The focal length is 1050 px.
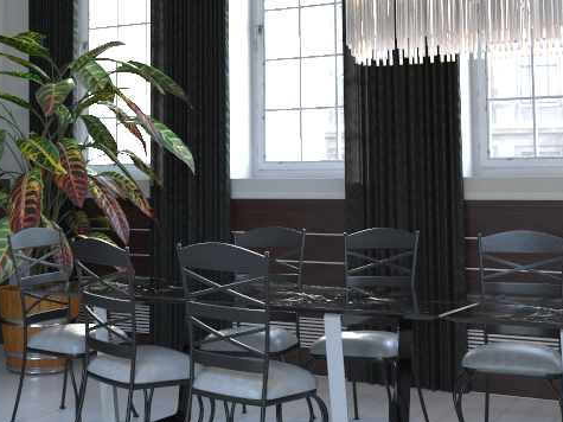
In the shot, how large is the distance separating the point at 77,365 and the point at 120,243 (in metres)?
0.91

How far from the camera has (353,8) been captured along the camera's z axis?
14.5ft

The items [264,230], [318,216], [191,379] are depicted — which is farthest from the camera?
[318,216]

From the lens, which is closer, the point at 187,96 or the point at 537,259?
the point at 537,259

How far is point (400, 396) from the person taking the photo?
188 inches

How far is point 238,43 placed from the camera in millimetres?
7067

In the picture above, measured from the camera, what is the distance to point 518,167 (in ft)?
20.9

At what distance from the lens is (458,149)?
6.12m

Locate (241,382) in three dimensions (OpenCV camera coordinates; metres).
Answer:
(-0.15, 0.63, 4.03)

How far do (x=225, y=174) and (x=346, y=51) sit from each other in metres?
1.14

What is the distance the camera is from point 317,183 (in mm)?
6627

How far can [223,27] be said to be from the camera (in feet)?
22.4

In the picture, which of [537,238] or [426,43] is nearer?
[537,238]

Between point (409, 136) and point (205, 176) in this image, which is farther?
point (205, 176)

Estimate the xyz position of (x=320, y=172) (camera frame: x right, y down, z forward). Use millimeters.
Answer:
(255, -257, 6987)

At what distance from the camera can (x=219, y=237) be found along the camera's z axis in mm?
6869

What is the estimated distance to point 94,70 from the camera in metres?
7.22

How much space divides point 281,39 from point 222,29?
482 millimetres

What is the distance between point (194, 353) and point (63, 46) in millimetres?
3987

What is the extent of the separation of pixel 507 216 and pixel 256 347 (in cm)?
184

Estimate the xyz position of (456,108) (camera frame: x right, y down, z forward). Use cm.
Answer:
(100, -59, 611)

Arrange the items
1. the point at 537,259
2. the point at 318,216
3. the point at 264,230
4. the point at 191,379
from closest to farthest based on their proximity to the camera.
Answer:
the point at 191,379
the point at 264,230
the point at 537,259
the point at 318,216

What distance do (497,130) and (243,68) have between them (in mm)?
1762
